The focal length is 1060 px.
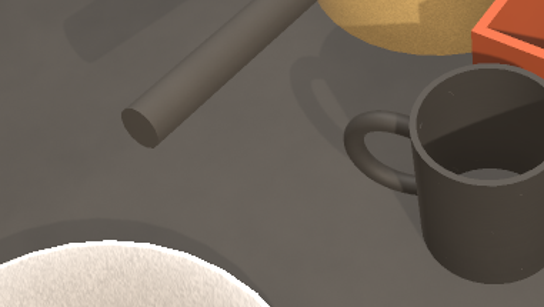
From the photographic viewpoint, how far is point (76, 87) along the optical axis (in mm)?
643

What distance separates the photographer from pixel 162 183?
590 mm

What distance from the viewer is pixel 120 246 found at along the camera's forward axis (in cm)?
54.3

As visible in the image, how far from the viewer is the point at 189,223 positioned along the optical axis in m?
0.571
